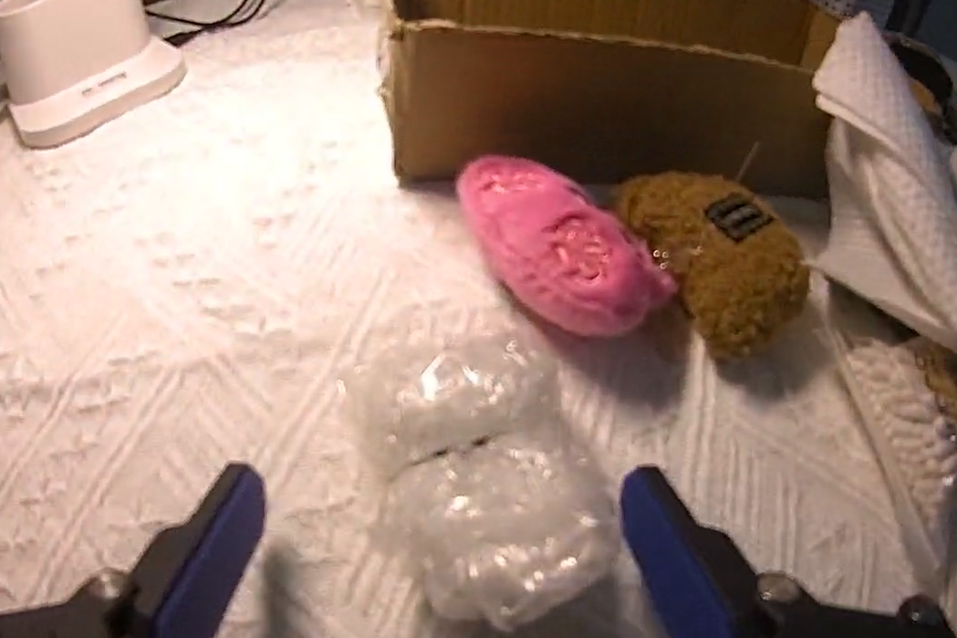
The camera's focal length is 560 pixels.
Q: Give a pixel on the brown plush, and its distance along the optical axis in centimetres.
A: (723, 262), 15.3 centimetres
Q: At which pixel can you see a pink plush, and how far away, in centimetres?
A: (556, 255), 14.8 centimetres
